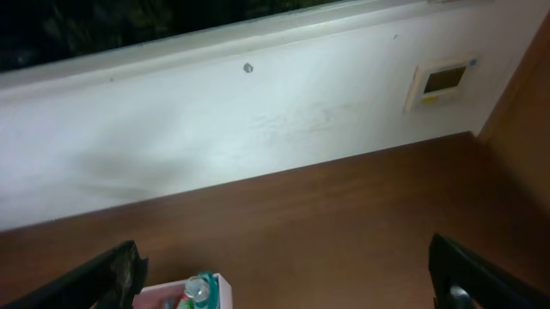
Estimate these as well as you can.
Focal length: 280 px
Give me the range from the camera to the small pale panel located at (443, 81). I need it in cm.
60.9 cm
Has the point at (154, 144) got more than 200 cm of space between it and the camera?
Nope
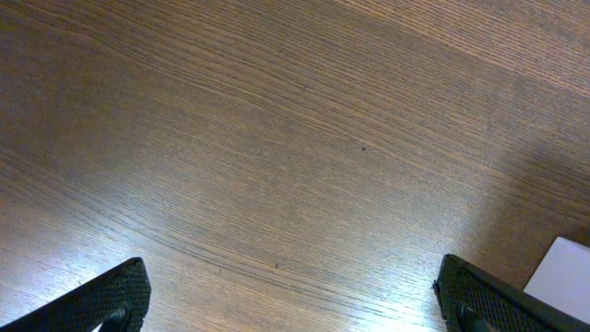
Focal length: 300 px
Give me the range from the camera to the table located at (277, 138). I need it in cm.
27.1 cm
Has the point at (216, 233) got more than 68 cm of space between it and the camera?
Nope
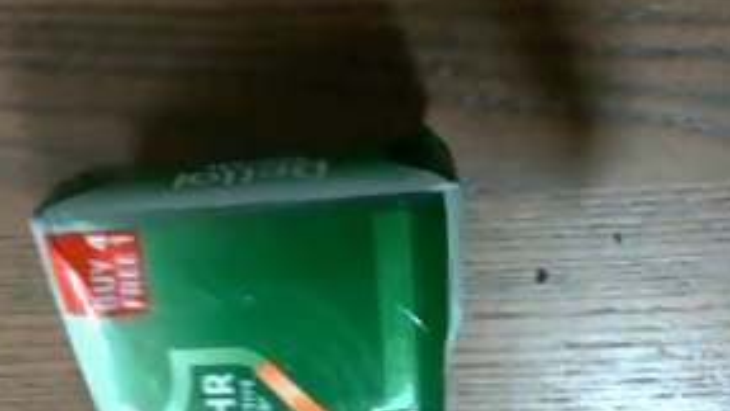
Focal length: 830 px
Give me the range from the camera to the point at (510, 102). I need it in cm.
12.4 cm
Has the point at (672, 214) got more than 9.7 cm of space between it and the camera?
Yep
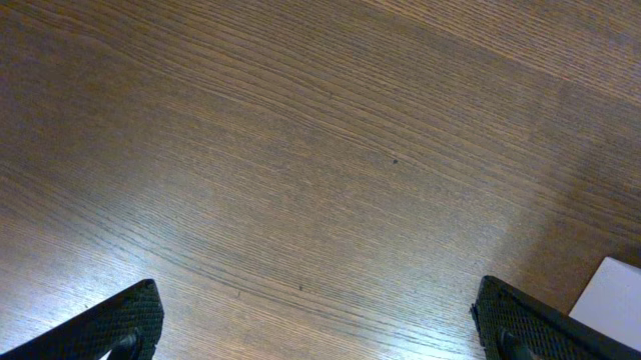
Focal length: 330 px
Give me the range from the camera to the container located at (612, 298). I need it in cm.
25.0 cm
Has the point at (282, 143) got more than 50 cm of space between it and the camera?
Nope
